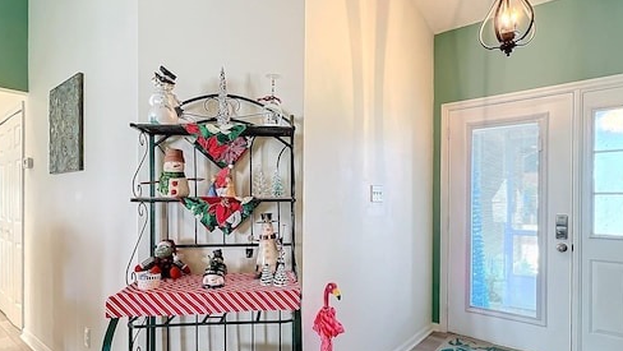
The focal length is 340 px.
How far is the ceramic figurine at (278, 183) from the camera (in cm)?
170.9
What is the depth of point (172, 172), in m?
1.550
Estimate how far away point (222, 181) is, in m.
1.601
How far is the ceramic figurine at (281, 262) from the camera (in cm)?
156.8
